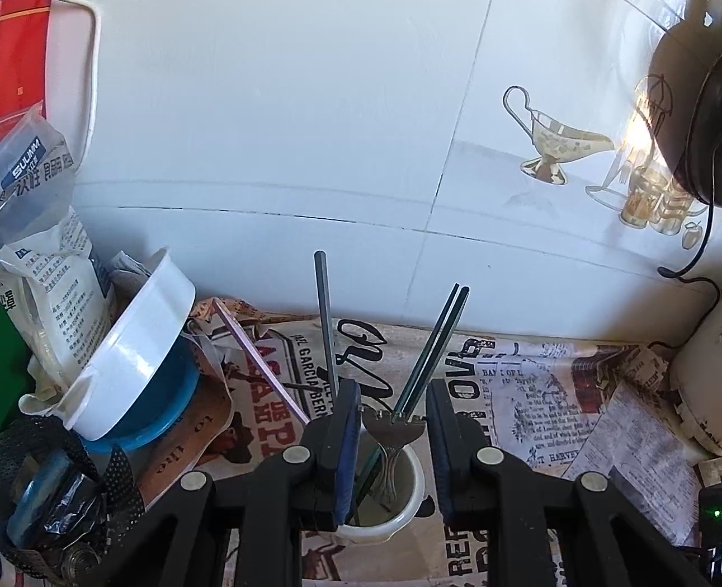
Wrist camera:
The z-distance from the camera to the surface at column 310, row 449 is 8.3 centimeters.
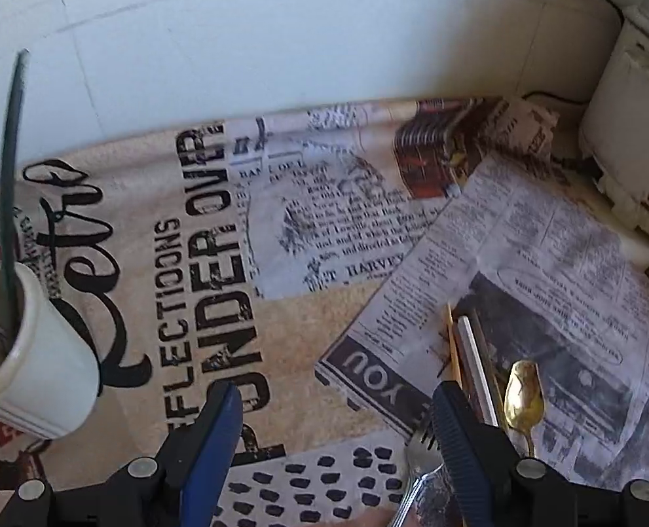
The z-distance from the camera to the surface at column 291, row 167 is 37.2 centimeters.
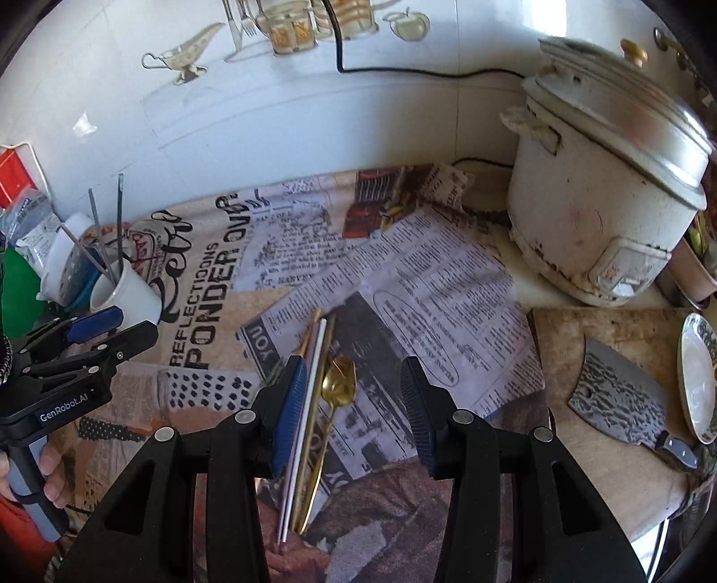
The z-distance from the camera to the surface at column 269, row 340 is 29.7 centimeters.
